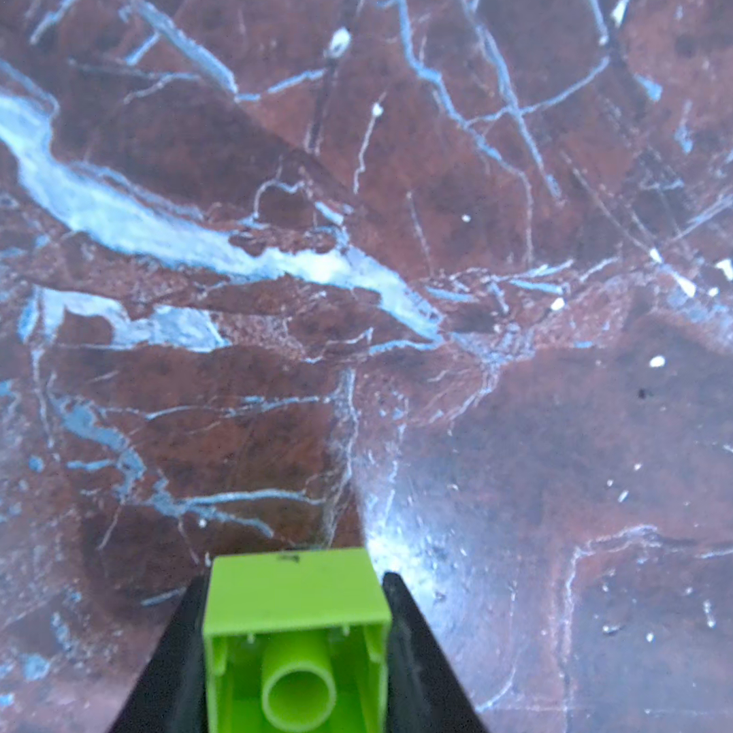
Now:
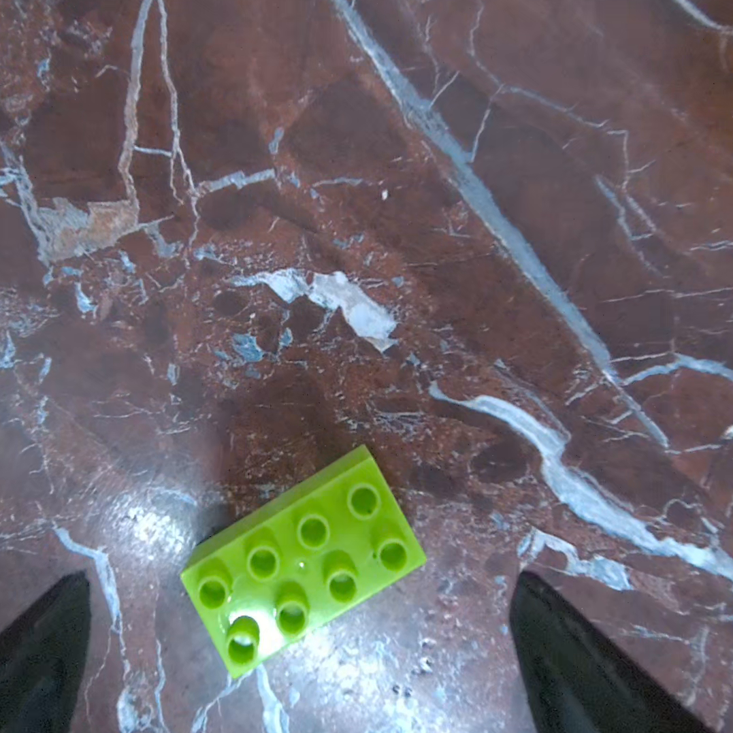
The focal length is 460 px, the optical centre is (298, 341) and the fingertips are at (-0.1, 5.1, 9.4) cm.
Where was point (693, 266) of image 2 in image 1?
out of view
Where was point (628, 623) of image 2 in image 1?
[234, 398]
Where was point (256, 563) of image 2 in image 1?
out of view
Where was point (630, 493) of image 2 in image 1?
[191, 188]
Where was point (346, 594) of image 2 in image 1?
out of view
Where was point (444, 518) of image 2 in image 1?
out of view
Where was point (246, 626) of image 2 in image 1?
out of view
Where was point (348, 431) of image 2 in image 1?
out of view
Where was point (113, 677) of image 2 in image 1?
out of view
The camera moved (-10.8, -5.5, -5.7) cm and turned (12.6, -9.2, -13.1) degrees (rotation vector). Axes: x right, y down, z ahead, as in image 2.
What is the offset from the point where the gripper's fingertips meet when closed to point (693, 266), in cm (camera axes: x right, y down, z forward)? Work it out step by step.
Same point in image 1: out of view, so can't triangulate
Depth ≈ 14.9 cm
Right of the camera ≈ 12.9 cm
Down from the camera ≈ -2.3 cm
Offset = (right, down, depth) − fingertips = (12.9, -2.3, 14.9) − (-0.1, 5.1, 9.4) = (13.0, -7.4, 5.5) cm
Would the fingertips close on that exact spot? no
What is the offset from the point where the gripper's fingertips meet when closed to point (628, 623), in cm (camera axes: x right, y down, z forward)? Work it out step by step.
Same point in image 1: (234, 398)
Lens distortion: small
Corrected for the turn = (234, 398) rotated by (-12.6, 9.2, 13.1) degrees = (283, 495)
Parallax in x = 283 − 628 = -345 px
Pixels from centre = 283 − 298 = -15 px
Depth = (focal length × move right − pixels from centre × move ahead) / parallax = (460 × (-10.8) − (-15) × (-5.7)) / (-345) = (-4968 − 85.5) / (-345) = -5053.5 / (-345) = 14.6 cm
Right of the camera ≈ 10.5 cm
Down from the camera ≈ 8.4 cm
Offset = (right, down, depth) − fingertips = (10.5, 8.4, 14.6) − (-0.1, 5.1, 9.4) = (10.6, 3.3, 5.2) cm
Would the fingertips close on that exact spot? no
